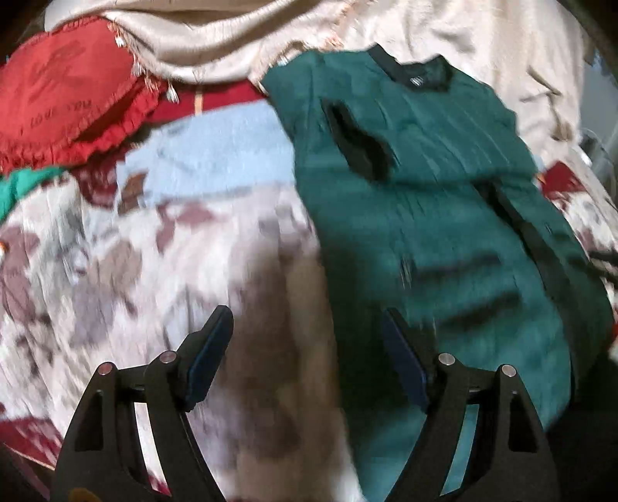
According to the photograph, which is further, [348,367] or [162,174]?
[162,174]

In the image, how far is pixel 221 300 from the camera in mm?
166

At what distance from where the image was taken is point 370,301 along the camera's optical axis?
14.4 cm

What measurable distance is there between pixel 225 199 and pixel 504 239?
0.288 metres

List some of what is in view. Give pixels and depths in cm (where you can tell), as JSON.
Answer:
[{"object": "teal cloth", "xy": [19, 189]}, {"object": "beige fringed blanket", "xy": [232, 46]}, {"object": "red heart-shaped cushion", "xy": [66, 104]}, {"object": "floral bedcover", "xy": [116, 251], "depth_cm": 20.0}, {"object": "dark green quilted jacket", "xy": [425, 193], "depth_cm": 21.0}, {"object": "light blue cloth", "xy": [216, 155], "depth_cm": 24.8}]

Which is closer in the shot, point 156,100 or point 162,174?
point 162,174

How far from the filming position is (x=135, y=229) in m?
0.218

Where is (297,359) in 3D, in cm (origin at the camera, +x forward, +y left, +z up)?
(14.3, 0.5, -6.9)

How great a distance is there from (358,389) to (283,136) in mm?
287

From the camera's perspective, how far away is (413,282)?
149mm

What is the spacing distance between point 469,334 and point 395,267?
0.073 m

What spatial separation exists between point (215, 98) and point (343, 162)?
0.843ft

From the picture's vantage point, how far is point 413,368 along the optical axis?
7.2 centimetres

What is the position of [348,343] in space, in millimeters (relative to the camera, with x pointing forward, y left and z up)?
(141, -27, -57)

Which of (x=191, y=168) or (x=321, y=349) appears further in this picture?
(x=191, y=168)

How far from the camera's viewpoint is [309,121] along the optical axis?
232 millimetres

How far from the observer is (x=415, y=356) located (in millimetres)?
73

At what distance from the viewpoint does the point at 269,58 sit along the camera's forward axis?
27.4 centimetres
